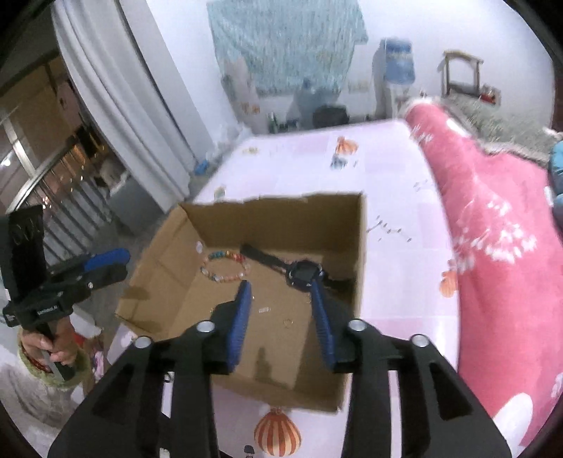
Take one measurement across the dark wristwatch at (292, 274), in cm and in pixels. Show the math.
True size ≈ 3.8 cm
Edges: (288, 284), (298, 260)
Apparent size = √((298 − 288)² + (284 − 260)²) = 26 px
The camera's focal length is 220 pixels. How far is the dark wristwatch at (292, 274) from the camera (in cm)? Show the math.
Depth = focal length × true size / apparent size = 220 × 3.8 / 26 = 32.2 cm
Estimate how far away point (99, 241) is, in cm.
168.2
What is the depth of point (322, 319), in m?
0.083
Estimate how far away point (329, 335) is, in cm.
7.2
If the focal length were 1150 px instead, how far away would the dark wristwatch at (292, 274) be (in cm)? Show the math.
Depth = focal length × true size / apparent size = 1150 × 3.8 / 26 = 168.1 cm
